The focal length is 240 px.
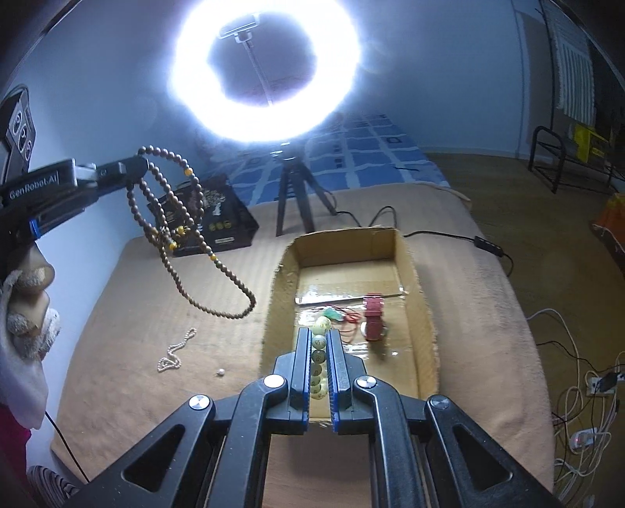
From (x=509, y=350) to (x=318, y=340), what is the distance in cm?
28.3

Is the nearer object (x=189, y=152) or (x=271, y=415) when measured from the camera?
(x=271, y=415)

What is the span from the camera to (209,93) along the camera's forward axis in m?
0.270

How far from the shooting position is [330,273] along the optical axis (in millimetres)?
379

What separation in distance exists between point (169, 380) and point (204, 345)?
0.291ft

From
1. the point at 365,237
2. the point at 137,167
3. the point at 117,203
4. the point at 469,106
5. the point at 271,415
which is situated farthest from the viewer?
the point at 469,106

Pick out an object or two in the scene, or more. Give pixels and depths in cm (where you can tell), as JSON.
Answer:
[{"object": "brown necklace", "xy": [189, 222]}, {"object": "watch", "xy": [373, 317], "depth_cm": 25.3}, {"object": "green bracelet", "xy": [319, 352]}]

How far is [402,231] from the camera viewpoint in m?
0.420

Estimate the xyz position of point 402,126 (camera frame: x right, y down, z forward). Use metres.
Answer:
(0.603, -0.989, 1.342)

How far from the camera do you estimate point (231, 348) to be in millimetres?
327

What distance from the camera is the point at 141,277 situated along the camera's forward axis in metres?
0.511

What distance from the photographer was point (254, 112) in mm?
296

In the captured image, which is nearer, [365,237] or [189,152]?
[365,237]

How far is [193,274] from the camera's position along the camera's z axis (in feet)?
1.533

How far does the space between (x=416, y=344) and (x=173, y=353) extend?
372 millimetres

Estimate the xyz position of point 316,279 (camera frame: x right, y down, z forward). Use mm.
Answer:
(4, 12, 377)

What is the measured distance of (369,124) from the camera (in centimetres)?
106.1
